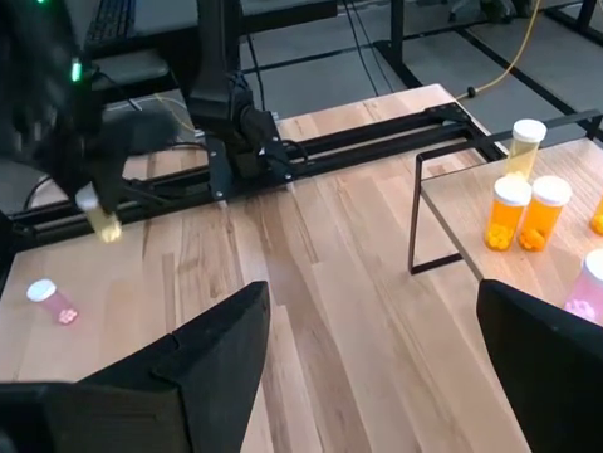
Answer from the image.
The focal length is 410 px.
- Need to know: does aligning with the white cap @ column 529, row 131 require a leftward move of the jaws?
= nope
